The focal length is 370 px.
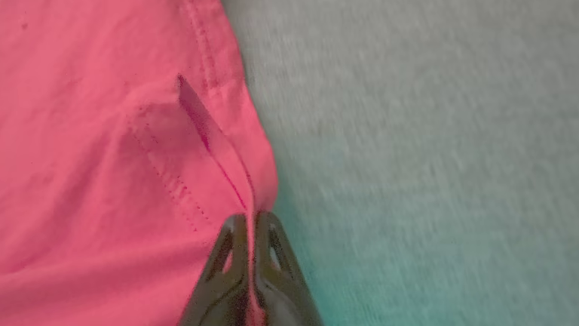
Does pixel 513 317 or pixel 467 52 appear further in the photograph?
pixel 467 52

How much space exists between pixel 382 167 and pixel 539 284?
59mm

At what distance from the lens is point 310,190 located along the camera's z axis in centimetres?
13.6

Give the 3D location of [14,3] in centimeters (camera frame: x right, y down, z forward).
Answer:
(-15.6, -9.1, 20.0)

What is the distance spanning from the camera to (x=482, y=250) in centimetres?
12.4

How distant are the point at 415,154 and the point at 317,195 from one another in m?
0.04

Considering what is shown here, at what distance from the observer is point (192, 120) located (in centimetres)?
13.5

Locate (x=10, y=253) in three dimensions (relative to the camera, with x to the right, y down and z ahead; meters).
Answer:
(-0.104, 0.033, 0.125)

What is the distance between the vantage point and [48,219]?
5.06 inches

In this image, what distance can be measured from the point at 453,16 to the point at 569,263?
104 millimetres

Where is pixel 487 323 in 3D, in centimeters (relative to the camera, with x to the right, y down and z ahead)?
(6.0, 4.9, 11.5)

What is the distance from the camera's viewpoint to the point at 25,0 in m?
0.20

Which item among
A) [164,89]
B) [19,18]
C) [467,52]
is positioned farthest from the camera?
[19,18]

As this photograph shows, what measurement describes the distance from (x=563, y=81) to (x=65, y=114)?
199 millimetres

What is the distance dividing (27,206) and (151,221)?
0.05 metres

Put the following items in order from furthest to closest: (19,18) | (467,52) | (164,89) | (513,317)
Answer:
1. (19,18)
2. (467,52)
3. (164,89)
4. (513,317)

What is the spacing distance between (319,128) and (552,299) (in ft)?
0.30

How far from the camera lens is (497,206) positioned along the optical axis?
0.13 metres

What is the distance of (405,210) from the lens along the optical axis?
131 mm

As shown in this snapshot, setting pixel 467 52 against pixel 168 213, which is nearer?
pixel 168 213

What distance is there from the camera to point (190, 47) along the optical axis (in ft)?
0.52

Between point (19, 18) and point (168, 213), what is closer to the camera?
point (168, 213)

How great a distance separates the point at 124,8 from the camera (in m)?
0.17
